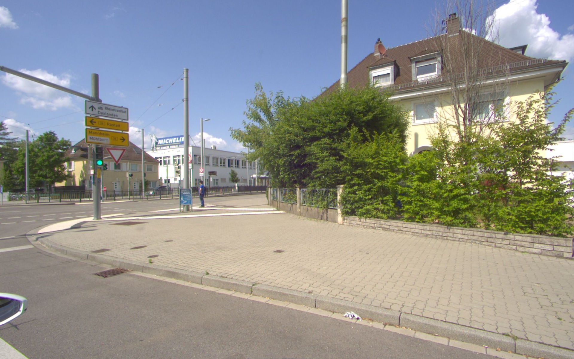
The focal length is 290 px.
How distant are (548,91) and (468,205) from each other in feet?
8.08

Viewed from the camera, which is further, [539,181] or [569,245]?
[539,181]

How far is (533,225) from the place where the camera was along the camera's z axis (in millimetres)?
5607

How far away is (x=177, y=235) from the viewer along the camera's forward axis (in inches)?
327

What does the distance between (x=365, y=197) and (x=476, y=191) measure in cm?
306

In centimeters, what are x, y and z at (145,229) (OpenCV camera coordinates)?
(-468, 141, 970)

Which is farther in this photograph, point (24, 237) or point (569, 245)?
point (24, 237)

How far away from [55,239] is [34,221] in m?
6.39

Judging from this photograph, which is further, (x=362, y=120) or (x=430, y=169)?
(x=362, y=120)

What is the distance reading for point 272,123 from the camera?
616 inches

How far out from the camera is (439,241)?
661 centimetres

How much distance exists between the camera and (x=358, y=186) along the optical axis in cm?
910

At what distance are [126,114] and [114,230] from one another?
265 inches

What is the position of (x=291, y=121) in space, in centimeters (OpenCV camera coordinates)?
(18, -238, 1147)

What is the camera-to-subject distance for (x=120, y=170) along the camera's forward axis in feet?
163

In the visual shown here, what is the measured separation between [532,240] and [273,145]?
971 centimetres

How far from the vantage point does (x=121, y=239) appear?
799cm

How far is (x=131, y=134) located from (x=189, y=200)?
454cm

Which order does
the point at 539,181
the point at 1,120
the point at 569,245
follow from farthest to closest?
1. the point at 1,120
2. the point at 539,181
3. the point at 569,245

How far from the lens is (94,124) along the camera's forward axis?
12977mm

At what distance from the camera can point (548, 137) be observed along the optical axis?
208 inches

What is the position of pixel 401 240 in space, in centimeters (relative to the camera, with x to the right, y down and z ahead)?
(266, 123, 684)

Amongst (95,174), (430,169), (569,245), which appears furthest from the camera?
(95,174)
